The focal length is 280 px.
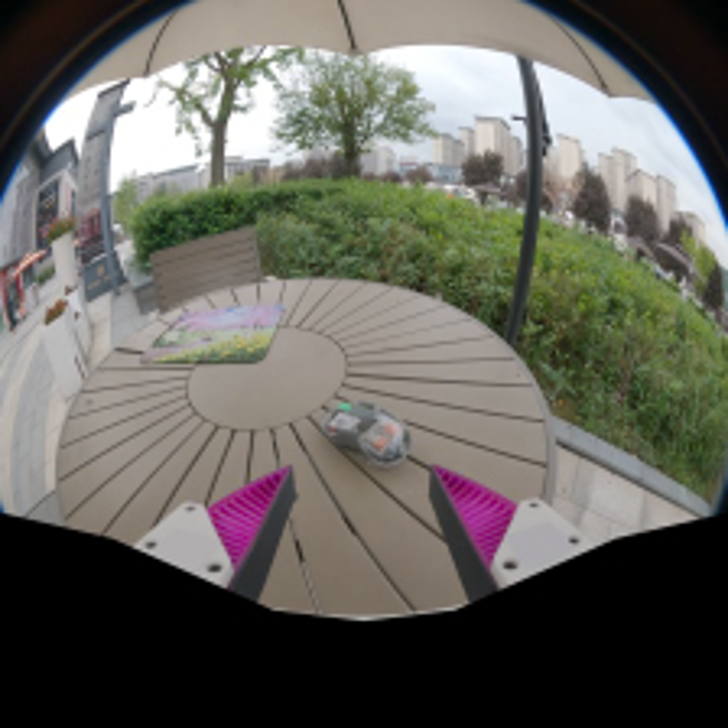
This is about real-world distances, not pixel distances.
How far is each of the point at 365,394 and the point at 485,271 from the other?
153.4cm

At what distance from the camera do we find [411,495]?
25.2 centimetres

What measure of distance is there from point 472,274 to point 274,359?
5.154 feet

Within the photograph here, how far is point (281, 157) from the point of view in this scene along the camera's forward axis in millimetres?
4695

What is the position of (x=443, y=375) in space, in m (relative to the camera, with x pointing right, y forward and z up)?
(0.117, 0.409, -0.018)

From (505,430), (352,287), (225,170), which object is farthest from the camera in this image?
(225,170)

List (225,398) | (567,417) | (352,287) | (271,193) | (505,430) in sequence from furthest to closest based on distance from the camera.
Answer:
(271,193)
(567,417)
(352,287)
(225,398)
(505,430)

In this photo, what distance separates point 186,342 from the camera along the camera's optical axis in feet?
1.548

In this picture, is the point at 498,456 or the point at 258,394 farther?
the point at 258,394

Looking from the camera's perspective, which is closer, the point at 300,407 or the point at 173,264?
the point at 300,407

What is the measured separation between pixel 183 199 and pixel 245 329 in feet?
11.064

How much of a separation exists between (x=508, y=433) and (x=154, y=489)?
0.424m

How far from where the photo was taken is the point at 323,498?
0.249 meters

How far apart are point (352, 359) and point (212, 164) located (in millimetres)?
5322

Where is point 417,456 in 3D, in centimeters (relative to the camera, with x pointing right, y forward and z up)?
(5.7, 29.1, -10.0)

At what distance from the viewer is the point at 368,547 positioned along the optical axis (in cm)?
20.8

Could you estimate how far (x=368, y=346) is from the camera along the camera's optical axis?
18.68 inches

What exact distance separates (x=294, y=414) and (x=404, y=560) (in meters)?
0.216

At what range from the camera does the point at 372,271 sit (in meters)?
2.196

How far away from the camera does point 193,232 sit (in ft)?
9.153

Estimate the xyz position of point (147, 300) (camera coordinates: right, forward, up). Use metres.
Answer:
(-2.522, 2.525, 0.727)

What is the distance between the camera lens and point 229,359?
16.97 inches

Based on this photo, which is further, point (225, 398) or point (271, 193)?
point (271, 193)
